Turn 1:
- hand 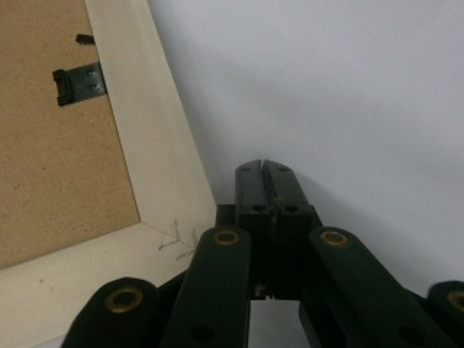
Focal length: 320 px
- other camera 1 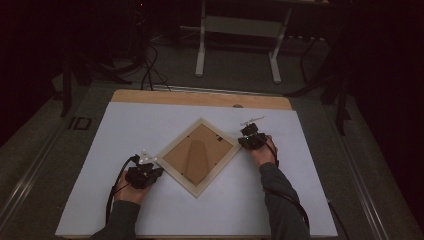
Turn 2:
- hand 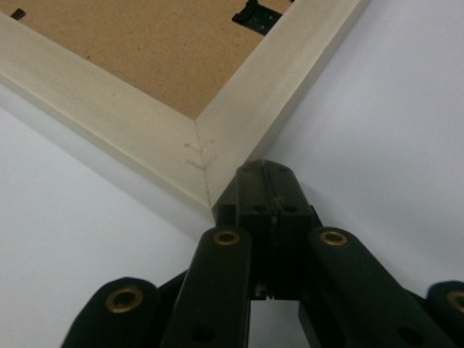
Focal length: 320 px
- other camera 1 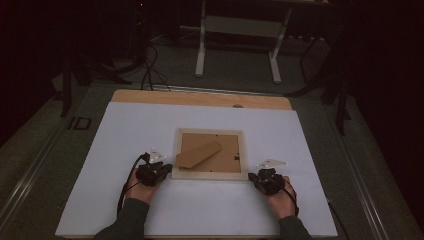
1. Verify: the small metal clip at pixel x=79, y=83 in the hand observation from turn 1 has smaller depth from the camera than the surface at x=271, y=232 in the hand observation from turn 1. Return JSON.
{"answer": false}
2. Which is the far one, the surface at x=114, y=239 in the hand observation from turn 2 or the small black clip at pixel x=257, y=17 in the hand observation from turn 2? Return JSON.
{"answer": "small black clip at pixel x=257, y=17 in the hand observation from turn 2"}
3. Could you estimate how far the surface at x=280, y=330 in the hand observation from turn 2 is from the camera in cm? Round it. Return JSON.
{"answer_cm": 8}
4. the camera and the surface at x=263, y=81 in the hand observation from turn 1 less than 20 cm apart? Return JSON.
{"answer": true}
